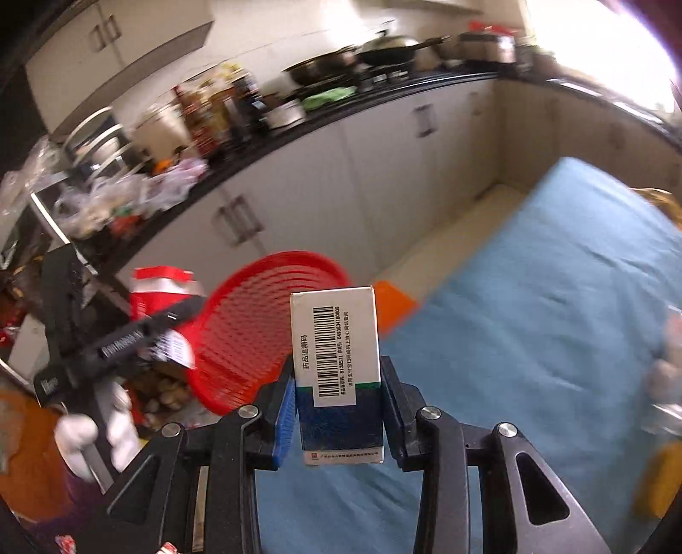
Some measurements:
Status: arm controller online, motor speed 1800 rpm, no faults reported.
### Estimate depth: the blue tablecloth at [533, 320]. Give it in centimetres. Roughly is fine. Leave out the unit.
17

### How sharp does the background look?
Blurry and out of focus.

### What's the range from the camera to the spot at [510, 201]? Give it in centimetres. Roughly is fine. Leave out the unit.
124

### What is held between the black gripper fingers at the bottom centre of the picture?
It is a small white and dark blue carton with a barcode label.

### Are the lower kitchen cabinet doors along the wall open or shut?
They are shut.

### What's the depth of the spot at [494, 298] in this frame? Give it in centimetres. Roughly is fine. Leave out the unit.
20

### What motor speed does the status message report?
The reported motor speed is 1800 rpm.

